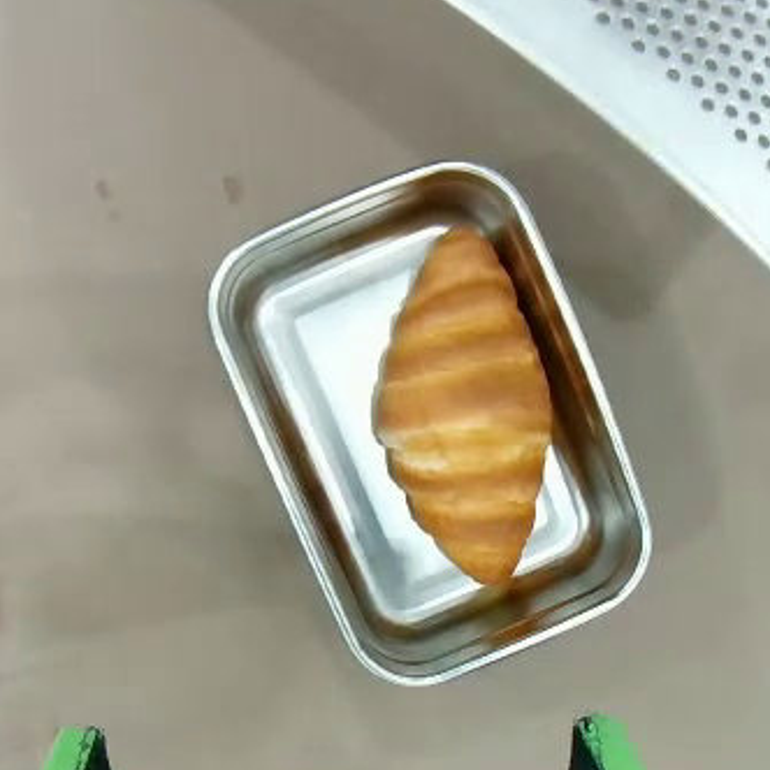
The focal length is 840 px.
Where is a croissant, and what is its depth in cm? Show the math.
Position in the image: (465, 390)
Opposite edges: (438, 546), (493, 250)
Size in the image = √((493 − 438)² + (546 − 250)²) = 301 px
Real size ≈ 12.4 cm
Depth = focal length × real size / size in the image = 840 × 12.4 / 301 = 34.6 cm
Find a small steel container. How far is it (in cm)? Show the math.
Position in the image: (304, 302)
Opposite edges: (279, 488), (588, 356)
Size in the image = √((588 − 279)² + (488 − 356)²) = 336 px
Real size ≈ 13.0 cm
Depth = focal length × real size / size in the image = 840 × 13.0 / 336 = 32.5 cm
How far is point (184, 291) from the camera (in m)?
0.358
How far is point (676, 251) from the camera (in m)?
0.350
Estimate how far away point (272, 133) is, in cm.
34.8
